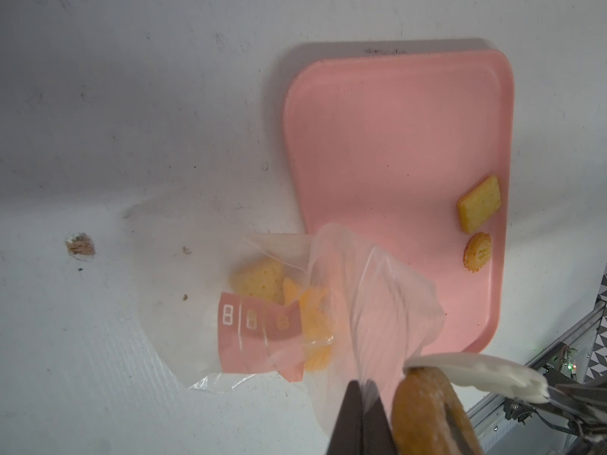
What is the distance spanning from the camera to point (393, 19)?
178 mm

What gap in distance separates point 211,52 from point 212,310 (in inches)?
5.54

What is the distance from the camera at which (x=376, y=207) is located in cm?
20.2

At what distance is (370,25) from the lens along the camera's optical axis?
174mm

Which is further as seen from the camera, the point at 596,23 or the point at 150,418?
the point at 596,23

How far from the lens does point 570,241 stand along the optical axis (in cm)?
35.3

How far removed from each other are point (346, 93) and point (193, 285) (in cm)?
15.4

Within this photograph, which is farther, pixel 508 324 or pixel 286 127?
pixel 508 324

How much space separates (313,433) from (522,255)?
333 mm

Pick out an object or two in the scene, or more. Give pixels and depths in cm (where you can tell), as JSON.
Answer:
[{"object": "resealable bag", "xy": [377, 300]}, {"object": "yellow cookies", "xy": [258, 280], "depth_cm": 17.4}]

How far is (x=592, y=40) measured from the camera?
26.7cm

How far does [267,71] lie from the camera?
16.0 cm

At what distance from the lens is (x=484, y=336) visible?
11.66 inches

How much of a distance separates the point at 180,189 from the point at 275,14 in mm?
107

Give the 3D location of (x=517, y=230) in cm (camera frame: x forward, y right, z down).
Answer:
(28.7, 27.5, 0.2)

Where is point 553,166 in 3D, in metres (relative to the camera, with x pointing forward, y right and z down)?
(0.290, 0.329, -0.078)

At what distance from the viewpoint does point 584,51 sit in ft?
0.875

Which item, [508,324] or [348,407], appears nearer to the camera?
[348,407]
